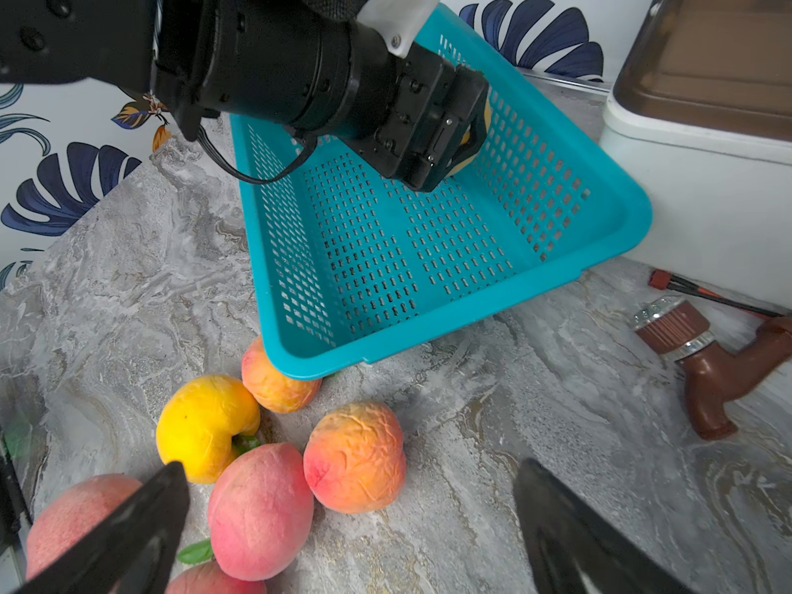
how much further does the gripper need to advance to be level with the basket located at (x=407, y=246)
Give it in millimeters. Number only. 276
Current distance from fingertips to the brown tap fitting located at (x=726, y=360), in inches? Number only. 11.1
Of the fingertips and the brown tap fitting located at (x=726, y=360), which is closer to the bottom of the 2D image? the fingertips
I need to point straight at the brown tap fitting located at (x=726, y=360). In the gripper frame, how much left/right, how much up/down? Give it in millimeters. 251 to the right, 52 down
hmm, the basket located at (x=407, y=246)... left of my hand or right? right
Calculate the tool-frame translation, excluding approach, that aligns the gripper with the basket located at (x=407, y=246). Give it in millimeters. 54 to the right, 31 down
